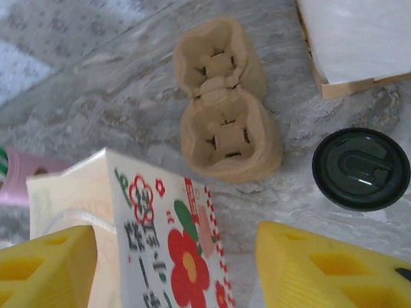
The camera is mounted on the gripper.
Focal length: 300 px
- The coffee located at <362, 169> left of the gripper? (yes/no)
- no
- How far does the camera sit from the bag located at <164, 231>? Round it. Write numbers in words.
- thirty-two centimetres
- Going 30 centimetres along the direction the fingers point: short of the coffee located at <362, 169> still? (yes/no)
- no
